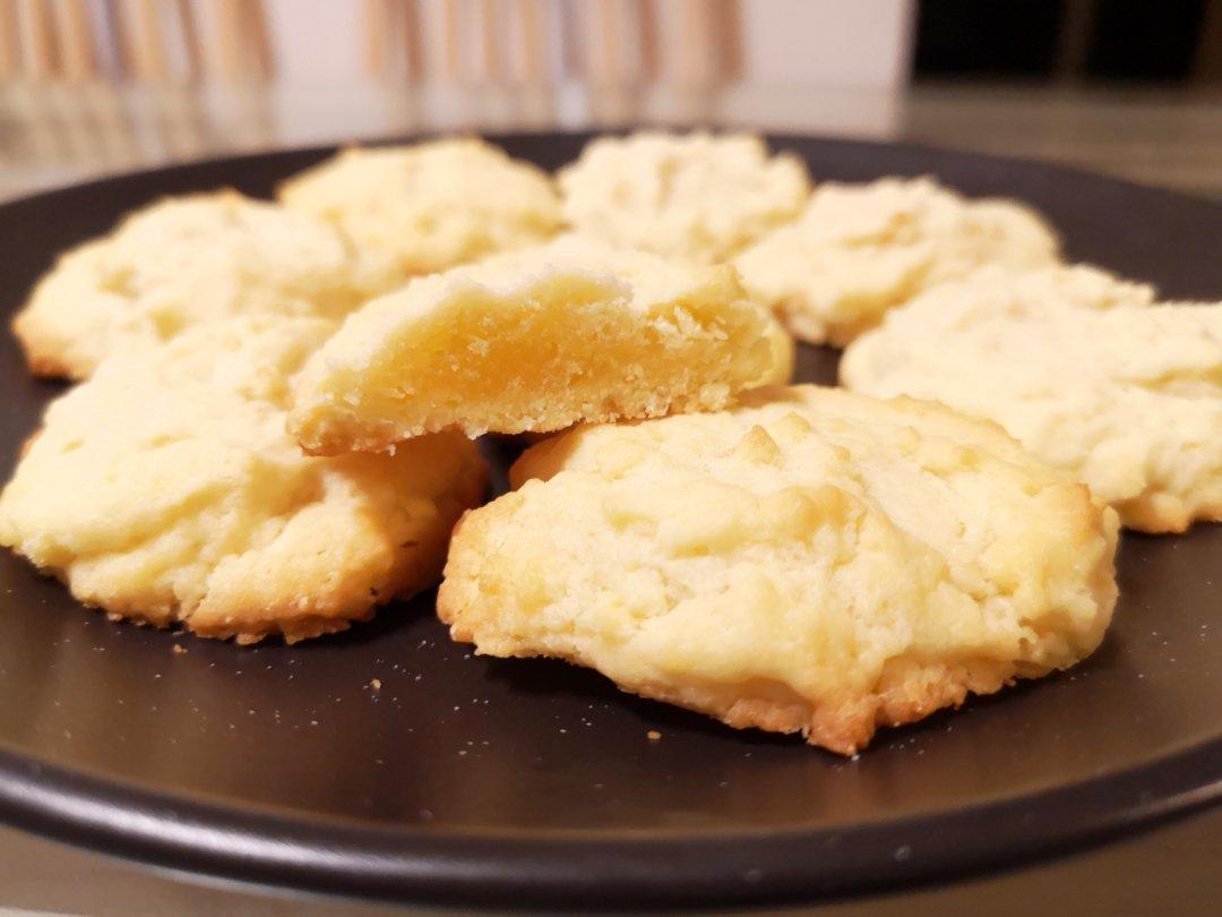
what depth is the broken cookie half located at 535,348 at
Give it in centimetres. Depth: 18.2 cm.
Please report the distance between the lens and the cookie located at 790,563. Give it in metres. Approximately 0.168 m.
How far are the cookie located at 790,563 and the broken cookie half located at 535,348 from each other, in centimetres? It's about 3.7 cm.
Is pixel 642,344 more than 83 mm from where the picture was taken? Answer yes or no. yes
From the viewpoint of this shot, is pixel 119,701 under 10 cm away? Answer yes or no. no
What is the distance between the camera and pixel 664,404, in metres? It's roughly 0.191 m from the lens.
